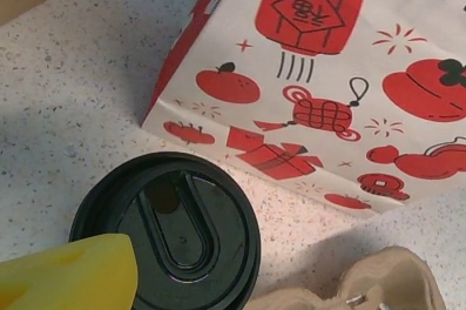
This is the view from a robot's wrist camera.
the black lid @ column 167, row 243 lateral side vs the fingertips: Left
the black lid @ column 167, row 243 offset from the gripper tips along pointing direction: 8.0 cm
tool tip to the bag @ column 418, row 45: 13.9 cm
